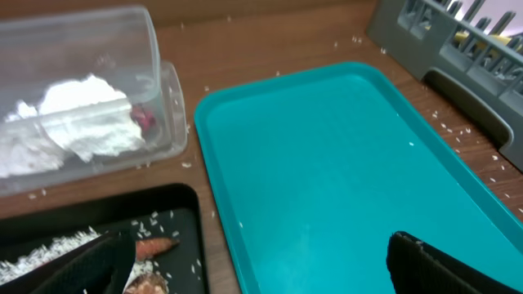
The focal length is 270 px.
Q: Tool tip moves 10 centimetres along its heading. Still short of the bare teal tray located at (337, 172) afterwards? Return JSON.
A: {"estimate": true}
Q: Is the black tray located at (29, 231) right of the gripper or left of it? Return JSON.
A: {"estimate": "left"}
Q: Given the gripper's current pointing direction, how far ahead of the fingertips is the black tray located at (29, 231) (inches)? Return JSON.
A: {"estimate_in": 5.1}
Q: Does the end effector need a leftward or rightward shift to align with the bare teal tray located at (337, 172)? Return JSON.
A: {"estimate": "right"}
